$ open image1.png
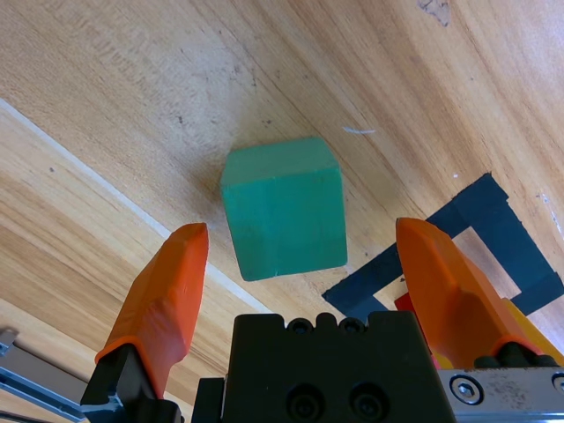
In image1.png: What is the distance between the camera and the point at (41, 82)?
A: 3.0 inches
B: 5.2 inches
B
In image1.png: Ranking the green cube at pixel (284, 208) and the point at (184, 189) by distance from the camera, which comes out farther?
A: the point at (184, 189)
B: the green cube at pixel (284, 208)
A
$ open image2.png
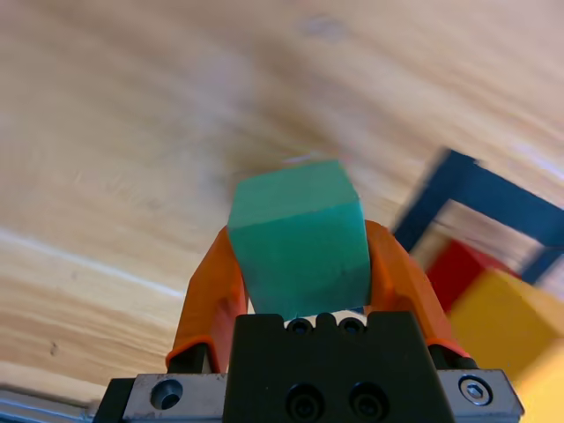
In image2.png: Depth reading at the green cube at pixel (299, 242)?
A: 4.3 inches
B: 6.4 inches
A
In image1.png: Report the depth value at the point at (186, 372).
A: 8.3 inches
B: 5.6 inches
A
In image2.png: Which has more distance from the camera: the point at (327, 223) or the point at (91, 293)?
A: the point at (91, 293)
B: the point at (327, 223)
A
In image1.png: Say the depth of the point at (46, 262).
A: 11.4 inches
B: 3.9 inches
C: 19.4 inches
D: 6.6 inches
D
